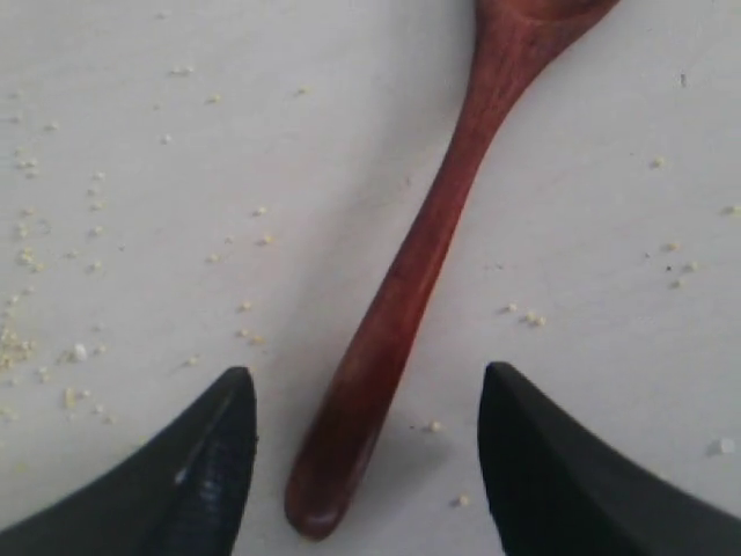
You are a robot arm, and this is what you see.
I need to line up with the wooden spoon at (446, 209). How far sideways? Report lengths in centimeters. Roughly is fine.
right: 2 cm

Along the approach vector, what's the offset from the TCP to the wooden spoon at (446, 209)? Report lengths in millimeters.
roughly 29 mm

